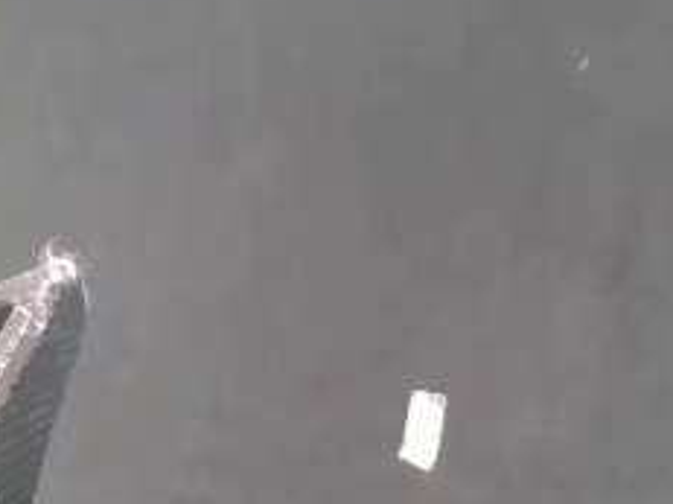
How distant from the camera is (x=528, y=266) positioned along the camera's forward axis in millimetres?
398

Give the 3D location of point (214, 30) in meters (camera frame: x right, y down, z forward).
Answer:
(-0.057, -0.103, 0.458)

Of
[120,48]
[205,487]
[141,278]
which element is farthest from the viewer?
[120,48]

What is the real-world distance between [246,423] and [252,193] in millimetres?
103

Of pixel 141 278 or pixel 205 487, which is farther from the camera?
pixel 141 278

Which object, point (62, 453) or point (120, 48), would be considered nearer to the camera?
point (62, 453)

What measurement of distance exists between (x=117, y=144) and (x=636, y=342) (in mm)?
246

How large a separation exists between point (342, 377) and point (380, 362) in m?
0.017

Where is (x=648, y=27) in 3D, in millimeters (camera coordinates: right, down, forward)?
(139, -99, 430)

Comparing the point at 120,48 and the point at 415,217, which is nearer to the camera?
the point at 415,217

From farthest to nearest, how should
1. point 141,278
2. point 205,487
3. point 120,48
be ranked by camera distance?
point 120,48, point 141,278, point 205,487

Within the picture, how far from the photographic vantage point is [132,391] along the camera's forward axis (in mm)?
403

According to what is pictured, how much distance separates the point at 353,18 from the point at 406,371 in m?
0.169

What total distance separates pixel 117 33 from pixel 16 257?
0.119 m

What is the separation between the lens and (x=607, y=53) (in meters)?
0.428

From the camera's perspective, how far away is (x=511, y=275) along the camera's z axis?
1.306ft

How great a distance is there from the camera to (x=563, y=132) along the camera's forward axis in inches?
16.41

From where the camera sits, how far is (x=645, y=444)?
0.367 m

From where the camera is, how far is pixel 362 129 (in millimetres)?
430

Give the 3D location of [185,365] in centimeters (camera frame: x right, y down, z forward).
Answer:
(-6.5, 4.9, 40.4)

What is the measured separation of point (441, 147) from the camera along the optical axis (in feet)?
1.385

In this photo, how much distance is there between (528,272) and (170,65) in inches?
7.60

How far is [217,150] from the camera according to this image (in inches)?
17.16
